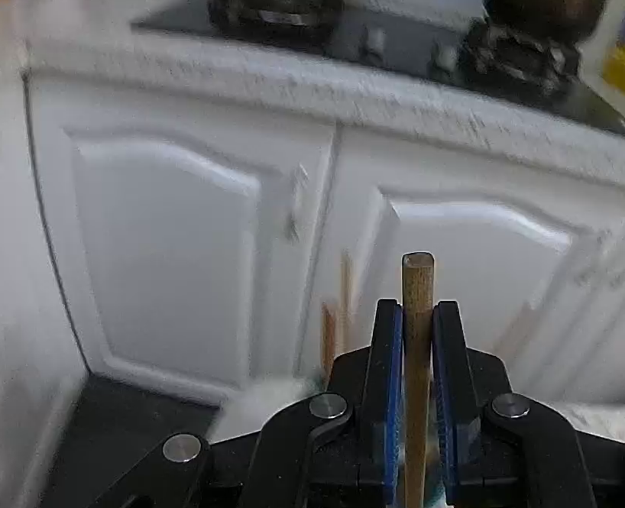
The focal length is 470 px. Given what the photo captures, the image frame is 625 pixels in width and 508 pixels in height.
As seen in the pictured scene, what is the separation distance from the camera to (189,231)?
660 millimetres

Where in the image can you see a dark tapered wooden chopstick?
[416,439]

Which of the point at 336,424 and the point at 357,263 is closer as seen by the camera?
the point at 336,424

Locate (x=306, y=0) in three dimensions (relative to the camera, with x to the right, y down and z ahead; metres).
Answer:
(-0.026, -0.429, 0.726)

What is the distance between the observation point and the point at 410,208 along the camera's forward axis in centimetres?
59.7

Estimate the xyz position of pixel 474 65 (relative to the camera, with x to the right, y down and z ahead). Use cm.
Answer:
(24.3, -29.1, 65.1)

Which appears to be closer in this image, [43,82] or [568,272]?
[43,82]

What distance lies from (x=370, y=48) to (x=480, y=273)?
0.353 metres

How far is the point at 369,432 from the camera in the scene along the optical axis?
0.264ft

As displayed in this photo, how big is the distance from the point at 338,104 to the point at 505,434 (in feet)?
1.525

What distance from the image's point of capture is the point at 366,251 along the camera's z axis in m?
0.649

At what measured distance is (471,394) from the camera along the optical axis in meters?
0.084

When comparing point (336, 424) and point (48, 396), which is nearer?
point (336, 424)

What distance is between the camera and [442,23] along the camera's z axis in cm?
91.9

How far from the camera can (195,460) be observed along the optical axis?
2.98 inches

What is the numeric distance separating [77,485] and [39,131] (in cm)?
64.8

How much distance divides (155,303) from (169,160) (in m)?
0.281

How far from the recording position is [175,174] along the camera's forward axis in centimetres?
60.3
